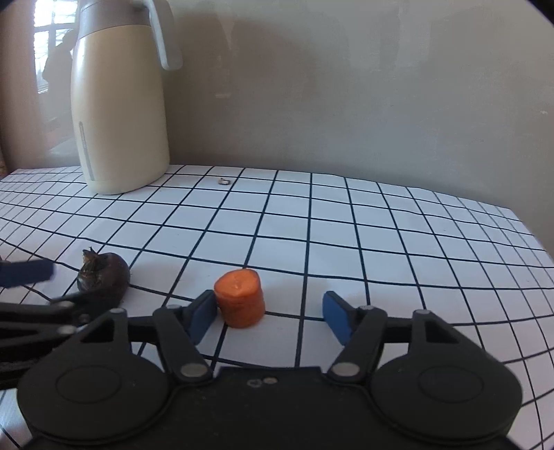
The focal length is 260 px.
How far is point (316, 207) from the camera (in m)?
0.271
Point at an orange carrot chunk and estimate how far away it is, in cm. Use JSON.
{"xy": [239, 294], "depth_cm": 12.9}
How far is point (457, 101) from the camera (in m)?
0.263
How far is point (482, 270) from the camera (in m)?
0.191
